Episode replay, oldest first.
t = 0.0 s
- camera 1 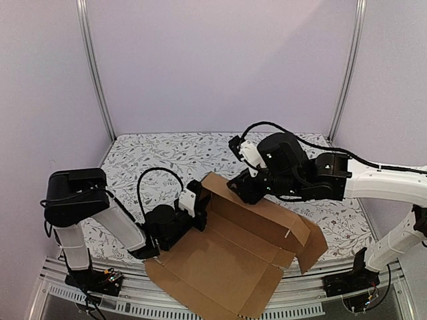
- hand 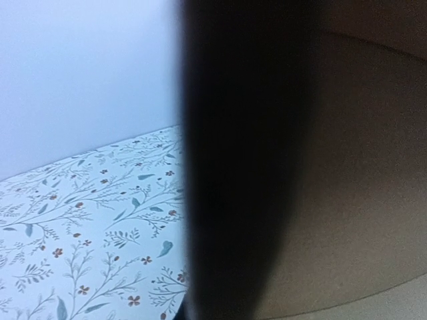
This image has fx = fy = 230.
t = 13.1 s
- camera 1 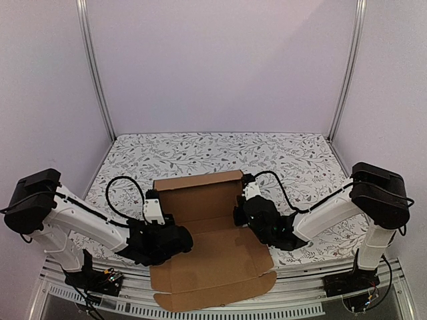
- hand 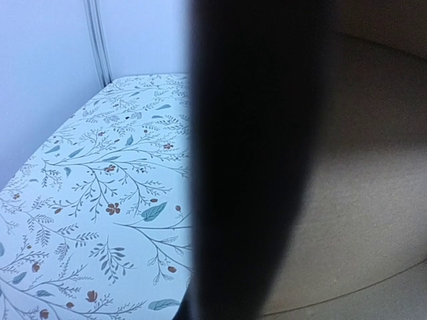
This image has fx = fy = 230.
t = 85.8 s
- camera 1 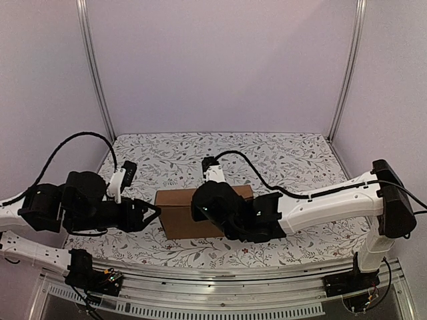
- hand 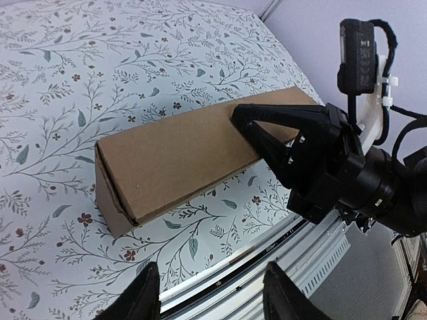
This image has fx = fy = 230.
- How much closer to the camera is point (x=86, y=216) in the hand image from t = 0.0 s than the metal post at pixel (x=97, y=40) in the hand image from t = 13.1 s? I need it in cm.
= 23.1
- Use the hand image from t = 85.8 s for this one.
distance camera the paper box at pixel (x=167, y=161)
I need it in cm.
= 15.4
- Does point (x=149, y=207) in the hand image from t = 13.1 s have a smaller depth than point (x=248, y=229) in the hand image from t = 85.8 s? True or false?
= true
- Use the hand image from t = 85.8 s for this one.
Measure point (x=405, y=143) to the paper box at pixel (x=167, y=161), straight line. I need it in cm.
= 77.7
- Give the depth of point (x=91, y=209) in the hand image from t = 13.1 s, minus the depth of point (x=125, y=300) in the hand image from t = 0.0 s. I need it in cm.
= 5.0
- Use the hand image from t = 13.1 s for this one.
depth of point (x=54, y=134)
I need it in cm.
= 38.3
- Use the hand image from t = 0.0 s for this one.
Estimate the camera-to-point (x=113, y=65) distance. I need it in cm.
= 48.7
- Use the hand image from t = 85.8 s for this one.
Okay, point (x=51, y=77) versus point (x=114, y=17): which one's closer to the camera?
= point (x=51, y=77)
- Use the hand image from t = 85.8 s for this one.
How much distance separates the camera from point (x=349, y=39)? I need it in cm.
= 11.5
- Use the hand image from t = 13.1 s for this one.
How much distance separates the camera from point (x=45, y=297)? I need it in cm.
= 14.9
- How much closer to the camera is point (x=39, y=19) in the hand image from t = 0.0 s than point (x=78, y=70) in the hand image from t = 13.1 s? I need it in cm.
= 15.9
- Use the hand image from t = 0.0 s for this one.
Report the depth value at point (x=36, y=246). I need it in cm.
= 24.2
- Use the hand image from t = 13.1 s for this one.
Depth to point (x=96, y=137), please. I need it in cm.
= 36.0
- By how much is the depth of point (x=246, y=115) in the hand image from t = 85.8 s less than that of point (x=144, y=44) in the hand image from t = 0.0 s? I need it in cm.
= 32.3
